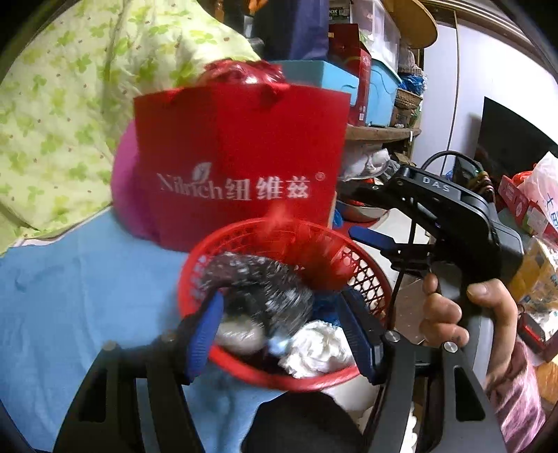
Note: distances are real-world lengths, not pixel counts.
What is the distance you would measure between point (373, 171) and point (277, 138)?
108.8 cm

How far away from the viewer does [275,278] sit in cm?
20.5

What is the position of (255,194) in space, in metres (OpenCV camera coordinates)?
(-0.033, -0.064, 0.309)

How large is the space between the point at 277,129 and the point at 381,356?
261 millimetres

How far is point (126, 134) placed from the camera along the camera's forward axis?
1.524ft

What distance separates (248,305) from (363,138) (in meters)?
0.788

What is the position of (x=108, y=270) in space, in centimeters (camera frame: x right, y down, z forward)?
(-38.1, 7.2, 36.5)

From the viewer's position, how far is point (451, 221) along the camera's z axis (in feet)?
0.396

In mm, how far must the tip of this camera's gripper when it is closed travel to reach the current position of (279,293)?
62

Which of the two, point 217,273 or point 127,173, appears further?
point 127,173

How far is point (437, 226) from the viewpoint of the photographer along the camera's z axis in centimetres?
14.0

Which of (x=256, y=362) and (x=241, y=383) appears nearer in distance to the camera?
(x=256, y=362)

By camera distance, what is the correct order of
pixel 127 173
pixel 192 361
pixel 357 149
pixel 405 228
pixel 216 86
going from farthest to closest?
pixel 405 228 → pixel 357 149 → pixel 127 173 → pixel 216 86 → pixel 192 361

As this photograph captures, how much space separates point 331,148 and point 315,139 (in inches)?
1.16

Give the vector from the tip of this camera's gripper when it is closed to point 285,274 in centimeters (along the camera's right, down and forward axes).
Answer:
(0.8, 0.1, 8.3)

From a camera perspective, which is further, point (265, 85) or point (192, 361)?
point (265, 85)

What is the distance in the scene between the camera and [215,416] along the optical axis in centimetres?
19.3

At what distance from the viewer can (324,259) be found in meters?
0.315

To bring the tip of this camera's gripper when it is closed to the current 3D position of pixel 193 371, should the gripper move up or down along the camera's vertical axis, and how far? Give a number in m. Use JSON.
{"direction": "down", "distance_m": 0.019}

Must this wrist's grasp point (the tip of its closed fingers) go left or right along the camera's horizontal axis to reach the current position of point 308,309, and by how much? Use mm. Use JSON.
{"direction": "right", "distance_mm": 30}

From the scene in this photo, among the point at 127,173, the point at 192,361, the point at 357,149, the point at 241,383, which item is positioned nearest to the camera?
the point at 192,361

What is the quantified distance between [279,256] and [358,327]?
0.249 metres

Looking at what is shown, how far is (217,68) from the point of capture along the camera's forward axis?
0.356 metres

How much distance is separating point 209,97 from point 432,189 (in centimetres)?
24.8

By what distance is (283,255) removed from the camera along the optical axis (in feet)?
1.084

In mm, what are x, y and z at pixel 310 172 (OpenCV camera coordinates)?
(46, -97, 300)

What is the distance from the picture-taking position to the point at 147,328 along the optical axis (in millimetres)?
281
